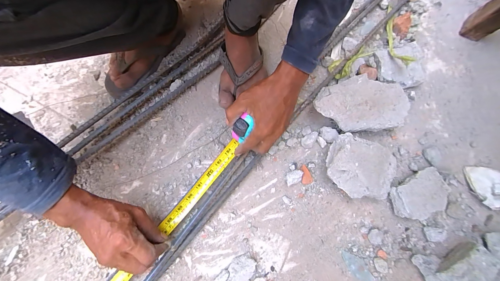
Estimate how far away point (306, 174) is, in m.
0.389
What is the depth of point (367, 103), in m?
0.376
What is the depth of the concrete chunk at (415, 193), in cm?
36.3
